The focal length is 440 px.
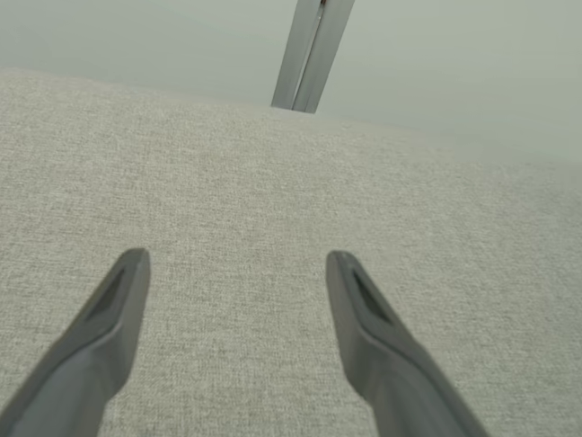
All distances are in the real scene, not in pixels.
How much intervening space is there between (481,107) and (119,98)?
24.43 inches

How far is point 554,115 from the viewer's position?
0.789m

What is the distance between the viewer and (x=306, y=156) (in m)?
0.314

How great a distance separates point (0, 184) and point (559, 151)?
88.5 centimetres

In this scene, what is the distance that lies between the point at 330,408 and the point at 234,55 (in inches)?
22.58

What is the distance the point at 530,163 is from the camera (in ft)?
1.433

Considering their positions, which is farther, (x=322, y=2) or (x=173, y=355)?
(x=322, y=2)

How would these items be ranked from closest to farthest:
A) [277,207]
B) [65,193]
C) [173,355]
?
[173,355]
[65,193]
[277,207]

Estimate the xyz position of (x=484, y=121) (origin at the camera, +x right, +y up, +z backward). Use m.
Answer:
(0.314, 0.158, -0.775)

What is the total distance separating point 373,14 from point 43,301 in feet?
2.000

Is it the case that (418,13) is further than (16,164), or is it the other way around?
(418,13)

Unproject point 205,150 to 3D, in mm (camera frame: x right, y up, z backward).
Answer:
(-56, 45, -283)

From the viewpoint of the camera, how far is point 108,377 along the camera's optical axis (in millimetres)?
73

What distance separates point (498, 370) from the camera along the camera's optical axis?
0.204m

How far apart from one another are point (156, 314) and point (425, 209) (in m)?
0.191

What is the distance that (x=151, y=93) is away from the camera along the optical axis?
0.348 m

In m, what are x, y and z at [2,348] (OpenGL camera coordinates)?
(-0.104, -0.047, -0.142)

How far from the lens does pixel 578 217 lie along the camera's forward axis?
356 millimetres

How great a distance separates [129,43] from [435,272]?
0.540m

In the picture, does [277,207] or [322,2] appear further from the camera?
[322,2]

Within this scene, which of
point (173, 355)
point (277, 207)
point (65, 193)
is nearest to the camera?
point (173, 355)

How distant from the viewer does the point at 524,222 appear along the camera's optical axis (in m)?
0.321

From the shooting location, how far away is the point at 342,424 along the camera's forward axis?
16.1cm
